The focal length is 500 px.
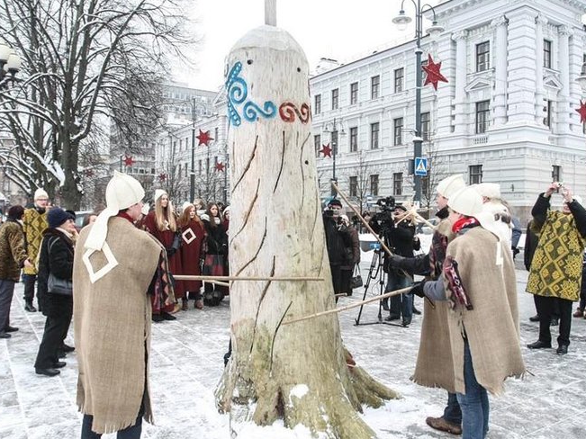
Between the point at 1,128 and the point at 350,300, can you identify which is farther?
the point at 1,128

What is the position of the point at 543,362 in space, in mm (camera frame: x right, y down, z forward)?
(2785, 1589, 5697)

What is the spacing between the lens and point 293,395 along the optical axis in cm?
342

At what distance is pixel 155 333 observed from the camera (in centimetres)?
676

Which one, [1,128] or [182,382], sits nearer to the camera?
[182,382]

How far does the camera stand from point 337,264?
7.73 metres

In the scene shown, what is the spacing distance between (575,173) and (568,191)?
27.2 metres

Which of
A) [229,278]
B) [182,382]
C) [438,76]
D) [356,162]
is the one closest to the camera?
[229,278]

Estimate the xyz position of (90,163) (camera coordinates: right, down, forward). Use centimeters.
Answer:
(-943, -262, 2308)

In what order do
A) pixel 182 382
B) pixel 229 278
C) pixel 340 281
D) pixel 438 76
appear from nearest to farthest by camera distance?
1. pixel 229 278
2. pixel 182 382
3. pixel 340 281
4. pixel 438 76

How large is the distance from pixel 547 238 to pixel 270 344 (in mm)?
4469

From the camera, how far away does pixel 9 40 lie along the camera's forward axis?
60.3 feet

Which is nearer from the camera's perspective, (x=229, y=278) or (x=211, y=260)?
(x=229, y=278)

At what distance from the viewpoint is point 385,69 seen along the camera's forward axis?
3679 cm

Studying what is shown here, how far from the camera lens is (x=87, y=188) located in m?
30.7

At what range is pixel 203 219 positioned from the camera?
361 inches

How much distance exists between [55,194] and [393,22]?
13.9 meters

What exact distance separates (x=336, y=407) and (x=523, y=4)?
29.2 m

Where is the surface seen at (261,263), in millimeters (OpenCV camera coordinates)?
(-229, 315, 3623)

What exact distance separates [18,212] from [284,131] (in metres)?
5.31

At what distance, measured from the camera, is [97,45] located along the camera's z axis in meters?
19.9

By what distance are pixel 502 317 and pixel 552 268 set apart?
3566 mm

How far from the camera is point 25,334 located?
22.0ft
